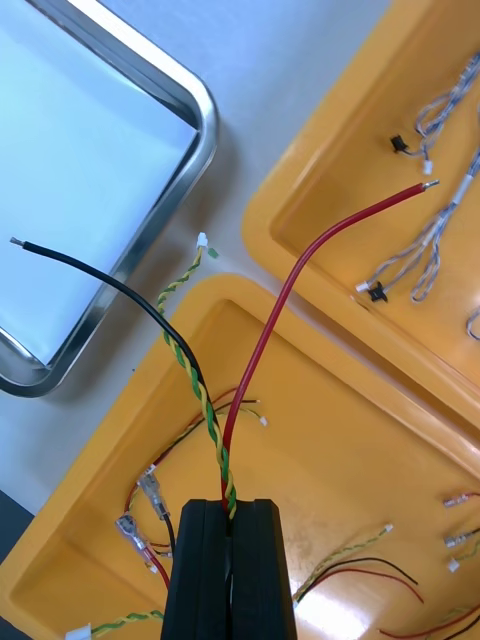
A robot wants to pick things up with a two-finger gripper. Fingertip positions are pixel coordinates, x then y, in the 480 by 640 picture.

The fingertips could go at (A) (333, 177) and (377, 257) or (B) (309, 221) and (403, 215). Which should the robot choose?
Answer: A

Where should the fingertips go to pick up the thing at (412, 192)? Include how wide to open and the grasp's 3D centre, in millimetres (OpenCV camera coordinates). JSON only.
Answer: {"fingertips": [[338, 193], [366, 244]], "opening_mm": 28, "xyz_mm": [58, -48, 189]}

